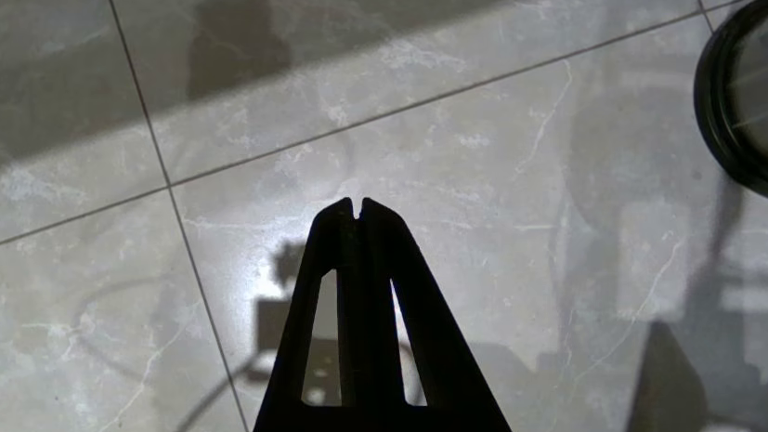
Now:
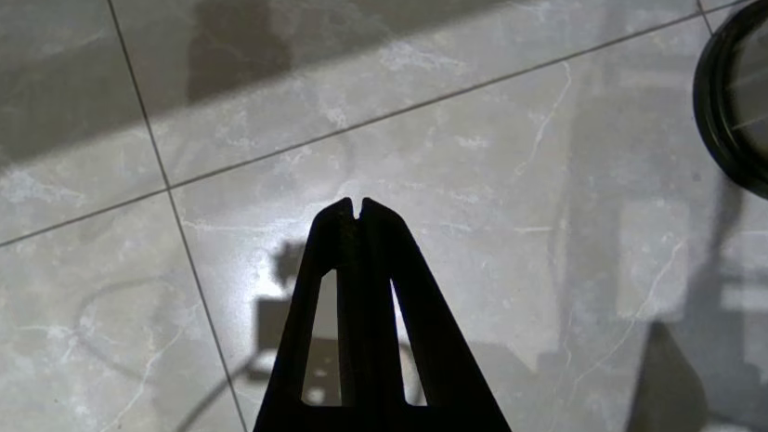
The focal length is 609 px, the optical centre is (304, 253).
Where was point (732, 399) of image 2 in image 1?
[732, 398]
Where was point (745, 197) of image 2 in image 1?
[745, 195]
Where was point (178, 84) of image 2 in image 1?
[179, 82]
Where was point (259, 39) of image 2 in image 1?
[260, 37]
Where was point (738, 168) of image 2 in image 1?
[739, 166]
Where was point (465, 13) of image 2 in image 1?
[466, 11]
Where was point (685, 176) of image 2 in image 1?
[686, 175]
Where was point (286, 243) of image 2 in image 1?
[286, 242]
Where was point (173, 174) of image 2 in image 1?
[174, 171]
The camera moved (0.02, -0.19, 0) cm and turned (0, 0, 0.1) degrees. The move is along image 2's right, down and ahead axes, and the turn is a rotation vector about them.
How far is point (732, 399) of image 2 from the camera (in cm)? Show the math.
Same point in image 1: (732, 398)
Lens distortion: small
With the camera's turn undone = (732, 398) rotated by (0, 0, -0.1) degrees = (732, 397)
Parallax in y = 397 - 399 = -2 px, too small to triangulate
Depth: about 62.4 cm
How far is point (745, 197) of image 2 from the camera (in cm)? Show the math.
Same point in image 1: (745, 195)
Lens distortion: small
With the camera's turn undone = (745, 195) rotated by (0, 0, -0.1) degrees = (745, 194)
Parallax in y = 194 - 197 = -3 px, too small to triangulate
Depth: about 64.0 cm
